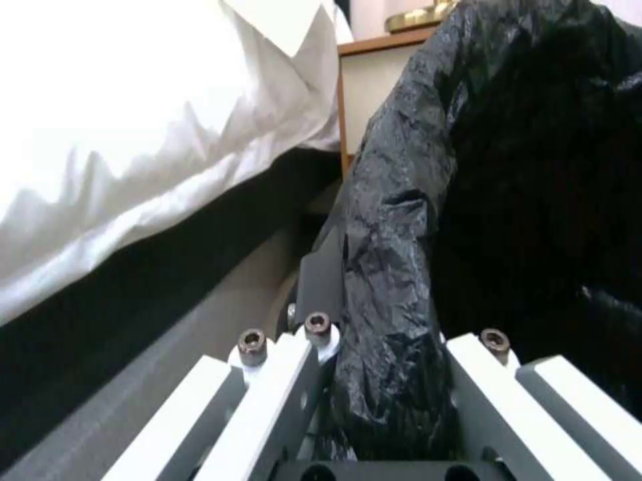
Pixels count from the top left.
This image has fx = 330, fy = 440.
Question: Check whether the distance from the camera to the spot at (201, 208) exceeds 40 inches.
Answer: no

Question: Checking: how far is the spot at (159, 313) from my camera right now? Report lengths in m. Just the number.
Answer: 0.413

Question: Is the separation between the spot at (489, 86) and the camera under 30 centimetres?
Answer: yes

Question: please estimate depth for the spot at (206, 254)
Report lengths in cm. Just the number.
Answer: 47.4

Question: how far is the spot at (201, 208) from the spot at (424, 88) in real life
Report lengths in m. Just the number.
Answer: 0.377

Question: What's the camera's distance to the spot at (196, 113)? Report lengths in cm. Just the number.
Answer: 37.8

